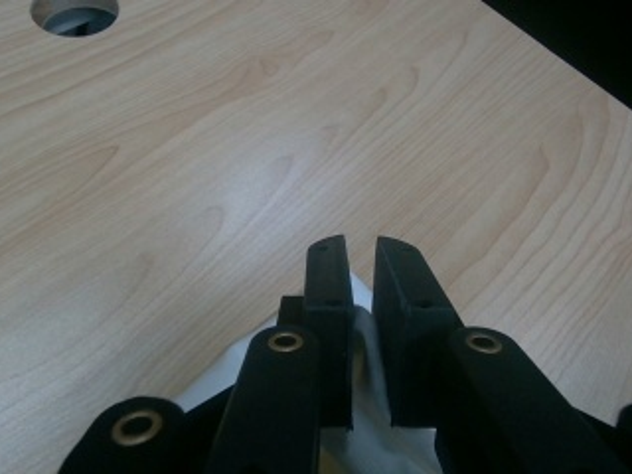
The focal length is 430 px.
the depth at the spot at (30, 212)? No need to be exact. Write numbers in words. Twenty centimetres.
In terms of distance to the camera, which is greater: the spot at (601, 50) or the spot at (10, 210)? The spot at (601, 50).
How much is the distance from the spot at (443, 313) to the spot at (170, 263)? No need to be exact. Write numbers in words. Sixteen centimetres.
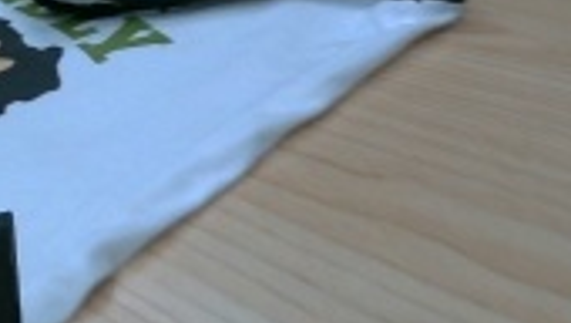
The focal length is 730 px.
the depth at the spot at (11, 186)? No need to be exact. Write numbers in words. Twenty centimetres.
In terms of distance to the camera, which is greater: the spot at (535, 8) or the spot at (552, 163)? The spot at (535, 8).
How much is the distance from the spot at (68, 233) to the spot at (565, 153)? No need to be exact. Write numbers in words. Fourteen centimetres.
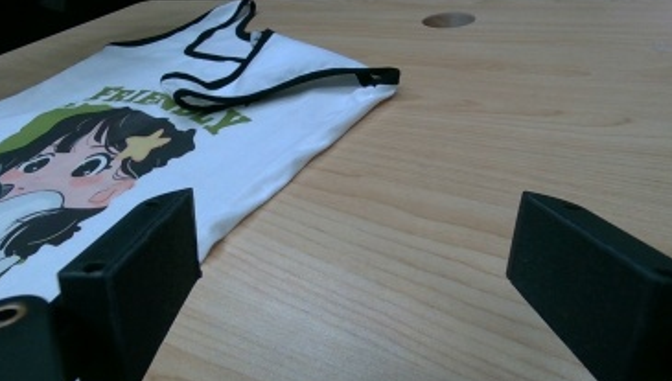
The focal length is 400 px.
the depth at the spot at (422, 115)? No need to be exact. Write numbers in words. Twenty-five centimetres.
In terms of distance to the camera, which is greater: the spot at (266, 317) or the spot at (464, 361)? The spot at (266, 317).
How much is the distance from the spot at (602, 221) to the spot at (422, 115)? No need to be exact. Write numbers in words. Eighteen centimetres.
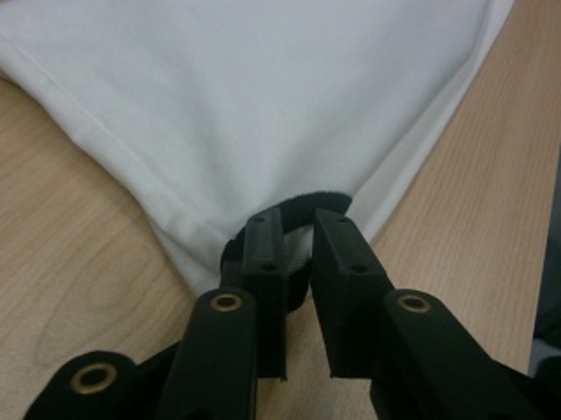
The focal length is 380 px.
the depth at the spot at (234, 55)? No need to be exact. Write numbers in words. Sixteen centimetres.
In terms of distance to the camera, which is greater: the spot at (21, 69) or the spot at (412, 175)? The spot at (412, 175).
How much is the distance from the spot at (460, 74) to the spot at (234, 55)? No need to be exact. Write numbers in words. Thirteen centimetres.
